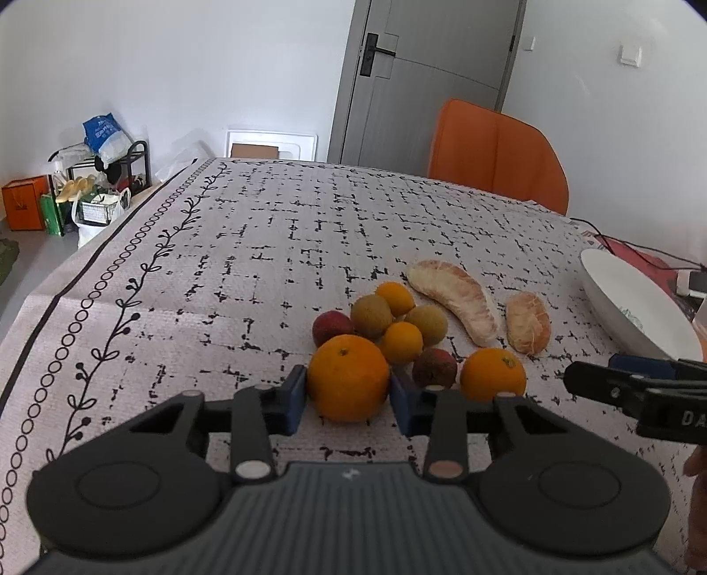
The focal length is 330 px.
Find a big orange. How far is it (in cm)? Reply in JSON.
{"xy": [347, 372], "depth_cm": 13.5}
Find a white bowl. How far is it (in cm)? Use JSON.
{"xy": [632, 308], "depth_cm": 30.5}
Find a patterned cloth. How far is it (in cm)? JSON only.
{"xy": [207, 288], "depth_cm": 21.1}
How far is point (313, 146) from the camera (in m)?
1.565
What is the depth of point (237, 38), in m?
1.165
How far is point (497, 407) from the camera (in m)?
0.088
